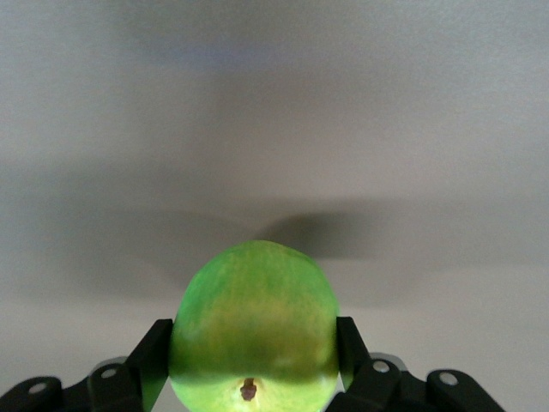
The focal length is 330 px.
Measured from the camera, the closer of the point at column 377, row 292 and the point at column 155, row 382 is the point at column 155, row 382.
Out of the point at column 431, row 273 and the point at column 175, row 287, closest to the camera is the point at column 431, row 273.
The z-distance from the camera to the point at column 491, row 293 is 20.0 centimetres.
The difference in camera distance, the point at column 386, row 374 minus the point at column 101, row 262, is -11.3 centimetres.
